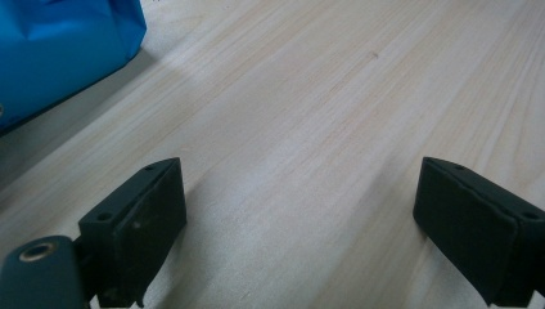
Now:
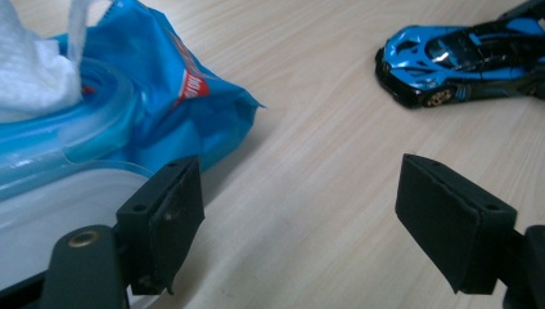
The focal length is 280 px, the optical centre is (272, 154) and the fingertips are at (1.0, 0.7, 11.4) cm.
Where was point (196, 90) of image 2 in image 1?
out of view
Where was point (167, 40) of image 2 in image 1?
out of view
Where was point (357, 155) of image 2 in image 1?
[296, 61]
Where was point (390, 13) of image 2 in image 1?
out of view
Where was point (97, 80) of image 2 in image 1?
out of view
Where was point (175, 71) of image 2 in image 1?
out of view
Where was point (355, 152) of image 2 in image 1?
[292, 59]
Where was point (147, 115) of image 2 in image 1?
out of view
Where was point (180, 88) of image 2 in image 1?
out of view
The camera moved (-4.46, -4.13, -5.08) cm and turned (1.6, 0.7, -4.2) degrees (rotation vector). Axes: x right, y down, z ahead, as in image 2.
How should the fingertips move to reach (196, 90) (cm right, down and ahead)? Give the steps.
In image 1: out of view, so can't triangulate
Estimated depth ~ 13.1 cm
Right of the camera = (x - centre x) * depth / focal length = (196 - 272) * 13.1 / 280 = -3.6 cm
Down from the camera = (y - centre y) * depth / focal length = (90 - 154) * 13.1 / 280 = -3.0 cm
From the fingertips = (right, down, depth) - fingertips = (-3.6, -3.0, 13.1) - (1.0, 0.7, 11.4) = (-4.6, -3.7, 1.7) cm
Between the fingers? no
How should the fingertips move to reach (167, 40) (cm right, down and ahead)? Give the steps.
In image 1: out of view, so can't triangulate
Estimated depth ~ 13.6 cm
Right of the camera = (x - centre x) * depth / focal length = (167 - 272) * 13.6 / 280 = -5.1 cm
Down from the camera = (y - centre y) * depth / focal length = (40 - 154) * 13.6 / 280 = -5.5 cm
From the fingertips = (right, down, depth) - fingertips = (-5.1, -5.5, 13.6) - (1.0, 0.7, 11.4) = (-6.1, -6.2, 2.2) cm
Between the fingers? no
